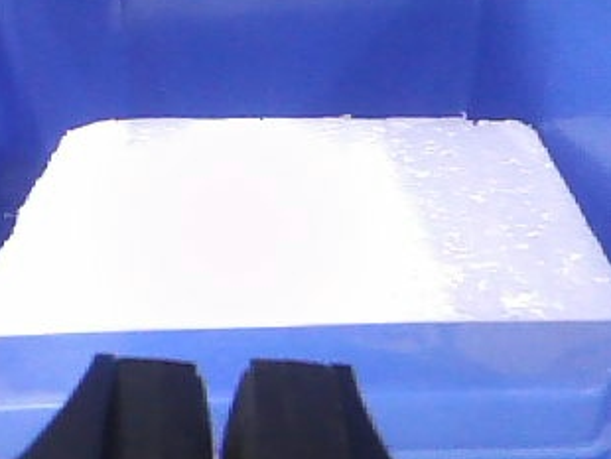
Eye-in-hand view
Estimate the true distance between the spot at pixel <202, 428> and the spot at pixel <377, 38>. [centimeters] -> 53.4 cm
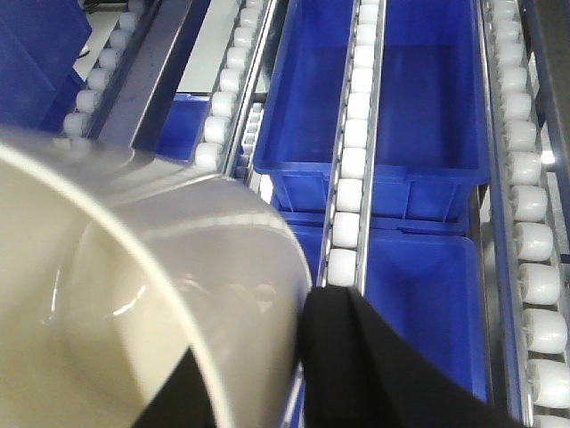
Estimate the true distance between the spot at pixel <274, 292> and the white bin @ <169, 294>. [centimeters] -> 3.5 cm
